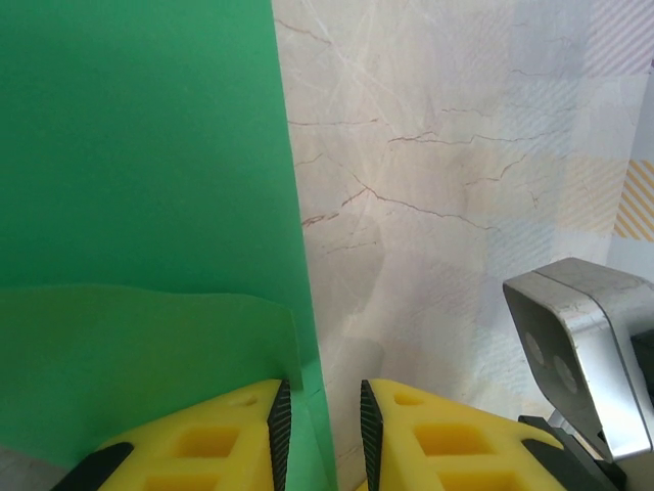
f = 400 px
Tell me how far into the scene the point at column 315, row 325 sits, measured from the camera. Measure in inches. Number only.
4
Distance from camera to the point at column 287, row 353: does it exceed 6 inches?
no
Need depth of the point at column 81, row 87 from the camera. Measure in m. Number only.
0.06
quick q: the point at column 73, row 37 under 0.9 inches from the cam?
no
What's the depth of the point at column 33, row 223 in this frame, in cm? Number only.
6
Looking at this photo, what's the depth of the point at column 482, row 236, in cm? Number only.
17
